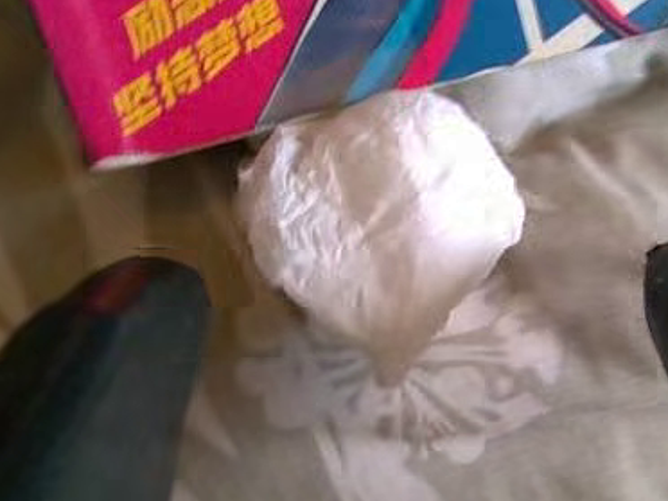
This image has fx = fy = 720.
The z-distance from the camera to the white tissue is 10.3 centimetres.
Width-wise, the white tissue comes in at 3.6 centimetres.
